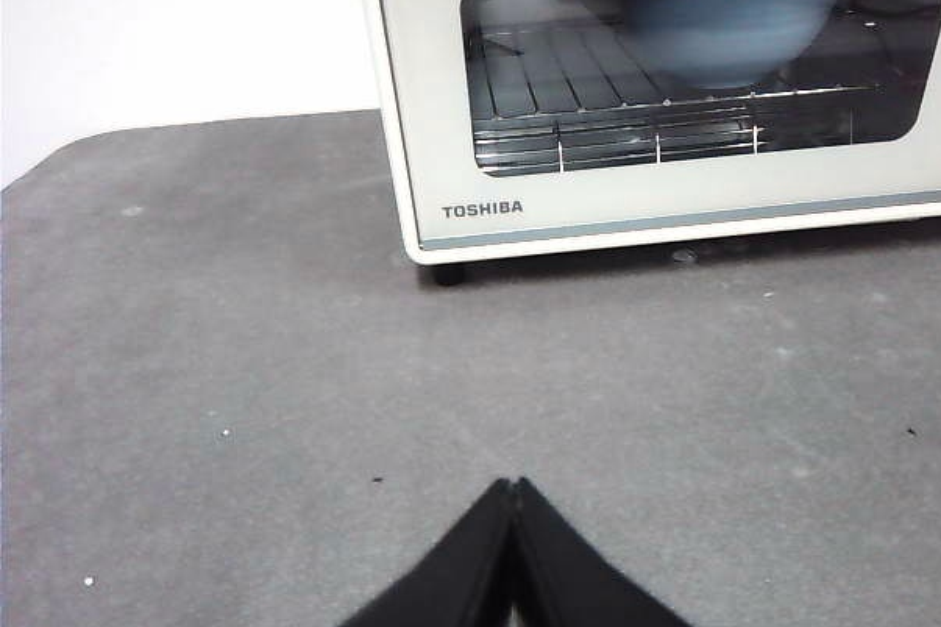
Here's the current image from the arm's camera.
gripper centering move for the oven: right: 0.02 m and up: 0.06 m
